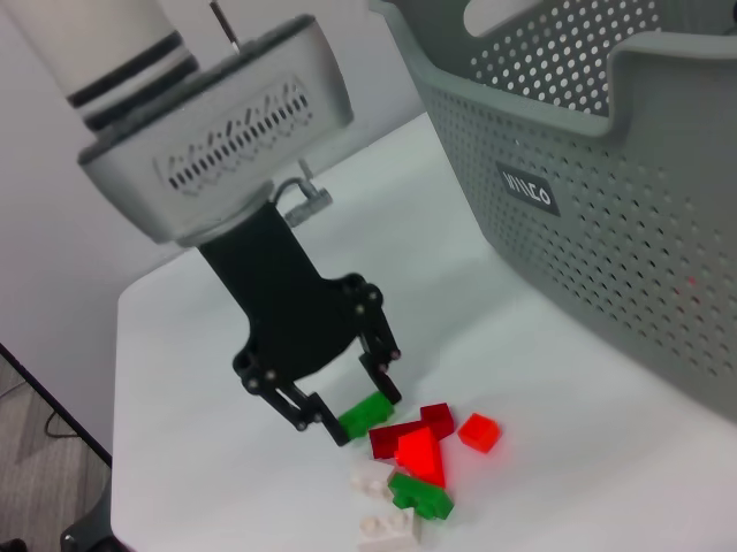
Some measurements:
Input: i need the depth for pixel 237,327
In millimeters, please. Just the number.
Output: 597
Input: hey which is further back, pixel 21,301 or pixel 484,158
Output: pixel 21,301
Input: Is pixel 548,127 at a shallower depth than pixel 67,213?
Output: yes
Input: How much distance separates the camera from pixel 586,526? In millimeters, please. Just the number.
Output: 315
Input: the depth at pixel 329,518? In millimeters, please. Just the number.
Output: 385
